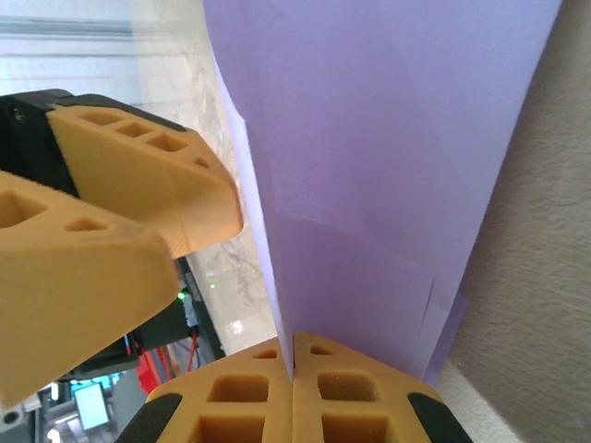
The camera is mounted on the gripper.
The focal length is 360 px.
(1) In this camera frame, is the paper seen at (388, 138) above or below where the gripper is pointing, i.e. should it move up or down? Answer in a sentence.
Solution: To point straight at the paper seen at (388, 138), the robot's hand shifts in its camera picture up.
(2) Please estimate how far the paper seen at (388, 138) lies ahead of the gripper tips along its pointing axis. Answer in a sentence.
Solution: The forward offset of the paper seen at (388, 138) from the gripper's fingertips along the gripper's pointing direction is 1.3 cm.
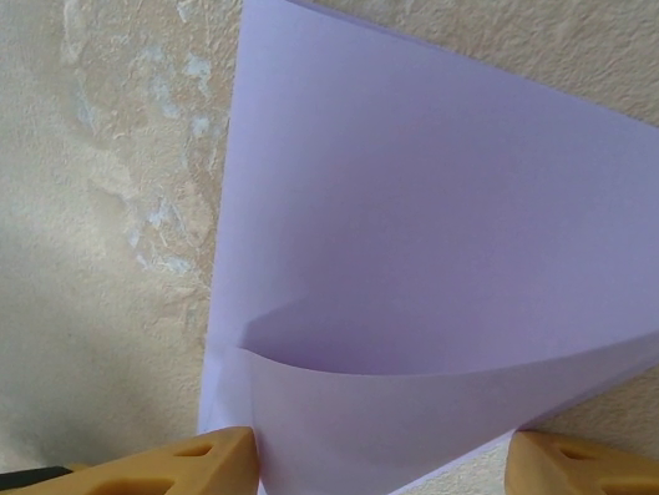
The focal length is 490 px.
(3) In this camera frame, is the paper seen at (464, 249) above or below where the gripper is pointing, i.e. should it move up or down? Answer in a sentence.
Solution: To point straight at the paper seen at (464, 249), the robot's hand shifts in its camera picture up.
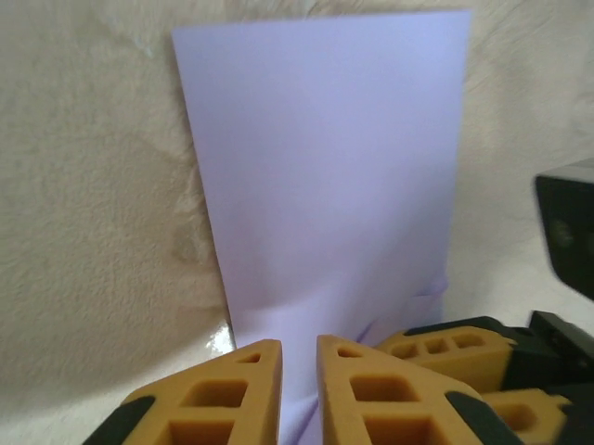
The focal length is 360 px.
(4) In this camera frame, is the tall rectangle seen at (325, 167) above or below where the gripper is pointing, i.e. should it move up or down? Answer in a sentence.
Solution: To point straight at the tall rectangle seen at (325, 167), the robot's hand shifts in its camera picture up.
